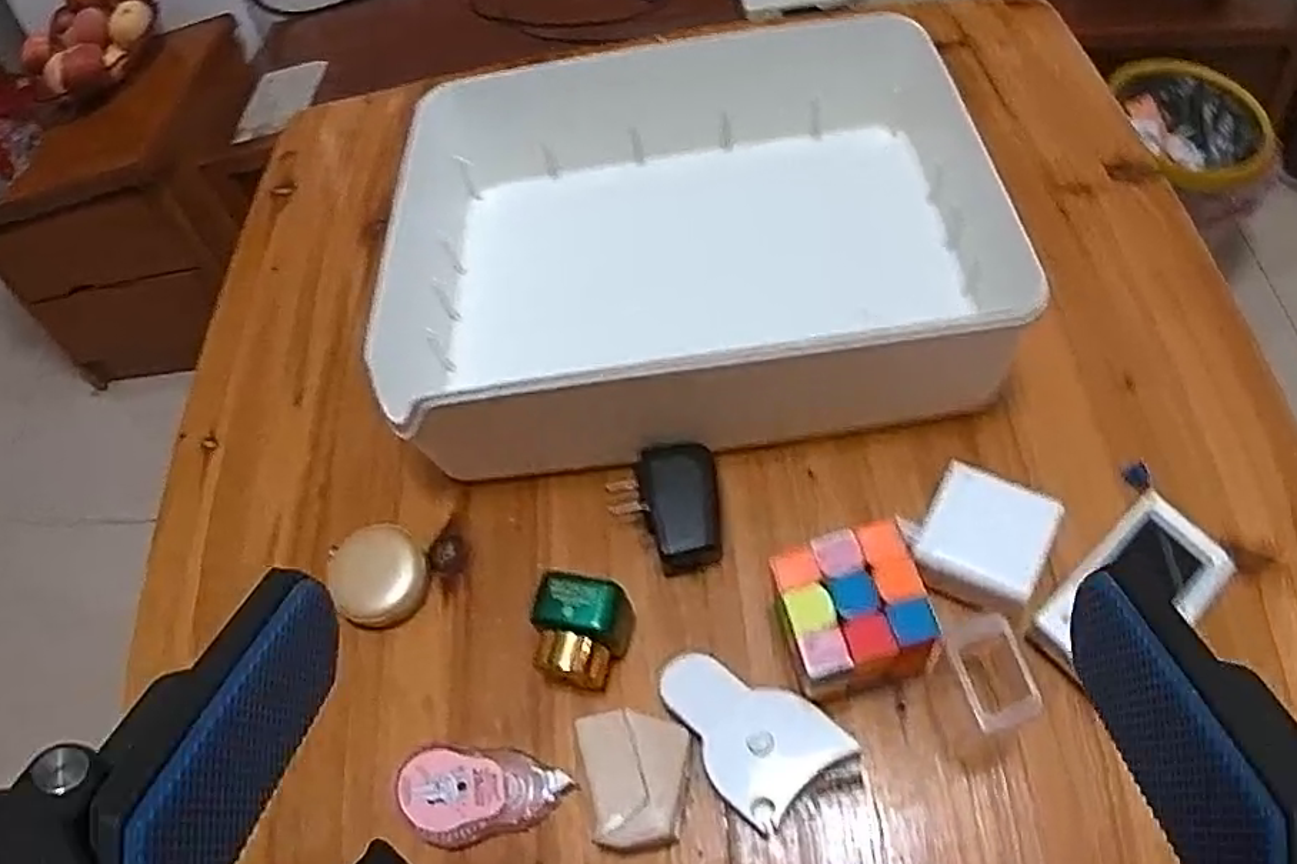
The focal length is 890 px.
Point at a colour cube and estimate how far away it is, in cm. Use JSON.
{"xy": [849, 596], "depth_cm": 31.7}
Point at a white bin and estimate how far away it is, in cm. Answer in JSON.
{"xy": [769, 234], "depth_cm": 50.9}
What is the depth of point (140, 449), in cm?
125.9
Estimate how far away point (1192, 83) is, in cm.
112.2
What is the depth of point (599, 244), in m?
0.521
